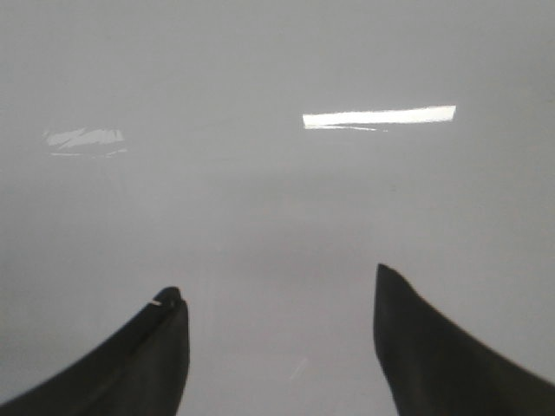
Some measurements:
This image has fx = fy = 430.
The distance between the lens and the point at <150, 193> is 421 millimetres.
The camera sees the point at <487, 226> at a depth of 380 millimetres.
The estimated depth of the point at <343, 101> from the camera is 383 millimetres.
